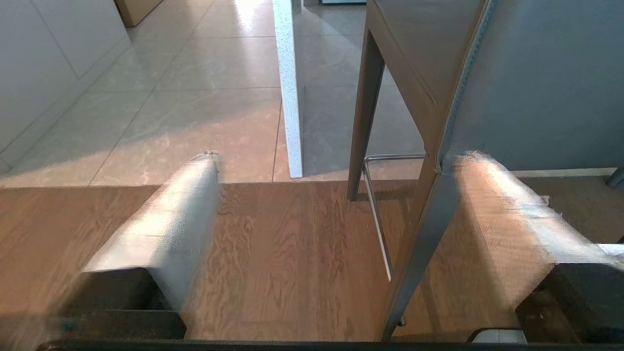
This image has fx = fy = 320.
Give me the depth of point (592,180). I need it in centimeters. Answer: About 99 centimeters from the camera.
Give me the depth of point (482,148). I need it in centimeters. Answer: About 28 centimeters from the camera.
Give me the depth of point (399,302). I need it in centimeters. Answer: About 51 centimeters from the camera.
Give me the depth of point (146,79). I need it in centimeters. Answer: About 147 centimeters from the camera.
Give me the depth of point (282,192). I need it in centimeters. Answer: About 97 centimeters from the camera.
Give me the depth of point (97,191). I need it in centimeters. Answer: About 99 centimeters from the camera.
